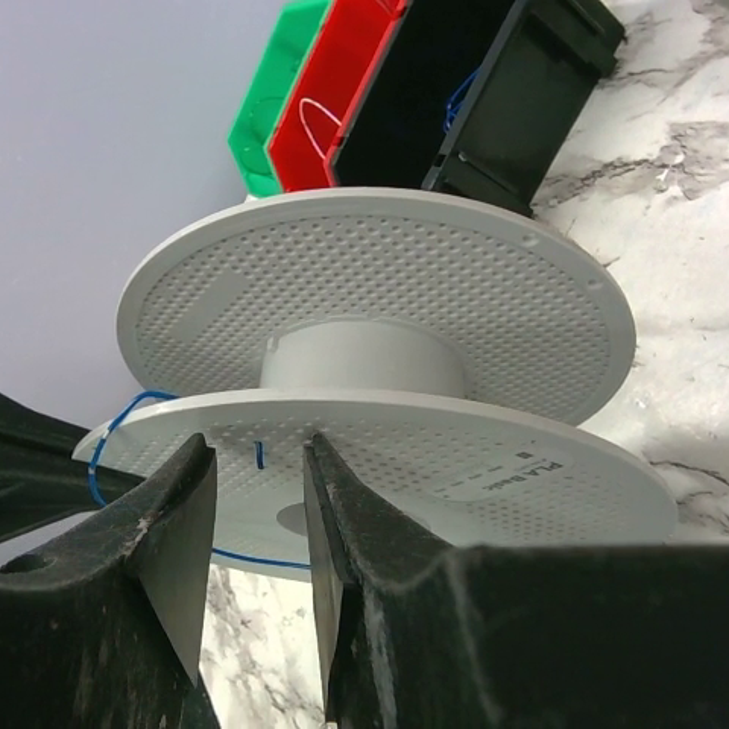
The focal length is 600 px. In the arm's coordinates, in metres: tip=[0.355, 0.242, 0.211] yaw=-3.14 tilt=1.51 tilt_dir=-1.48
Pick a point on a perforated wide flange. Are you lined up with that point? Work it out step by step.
Perforated wide flange: at (535, 315)
Where the gripper would land if lowered vertically: (266, 449)
Offset right in the picture ≈ 0.044 m
Offset up in the picture ≈ 0.046 m
Picture right, in the arm's axes = (cos(yaw), sin(yaw)) = (cos(-3.14), sin(-3.14)) = (-1.000, -0.002)
Picture up, in the arm's axes = (-sin(yaw), cos(yaw)) = (0.002, -1.000)
Move = offset right × picture right + offset up × picture up = 0.044 × (-1.000, -0.002) + 0.046 × (0.002, -1.000) = (-0.044, -0.046) m
New position = tip + move = (0.355, 0.242) + (-0.044, -0.046) = (0.311, 0.196) m
Distance to move = √((-0.044)² + (-0.046)²) = 0.064 m
Lined up (within 0.02 m)? 0.064 ≥ 0.02, so no
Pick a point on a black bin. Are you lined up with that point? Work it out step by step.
Black bin: at (524, 61)
Where the gripper would land if lowered vertically: (266, 449)
Offset right in the picture ≈ 0.052 m
Offset up in the picture ≈ 0.237 m
Picture right, in the arm's axes = (cos(yaw), sin(yaw)) = (cos(-3.14), sin(-3.14)) = (-1.000, -0.002)
Picture up, in the arm's axes = (-sin(yaw), cos(yaw)) = (0.002, -1.000)
Move = offset right × picture right + offset up × picture up = 0.052 × (-1.000, -0.002) + 0.237 × (0.002, -1.000) = (-0.052, -0.237) m
New position = tip + move = (0.355, 0.242) + (-0.052, -0.237) = (0.303, 0.005) m
Distance to move = √((-0.052)² + (-0.237)²) = 0.243 m
Lined up (within 0.02 m)? 0.243 ≥ 0.02, so no
